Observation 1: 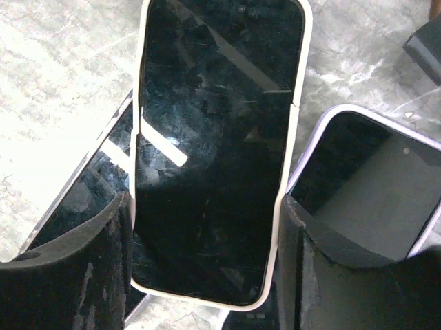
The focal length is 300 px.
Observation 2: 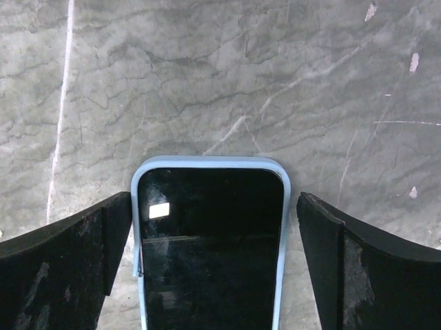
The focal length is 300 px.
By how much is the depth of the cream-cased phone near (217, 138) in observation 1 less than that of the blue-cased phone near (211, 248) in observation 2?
2.2 cm.

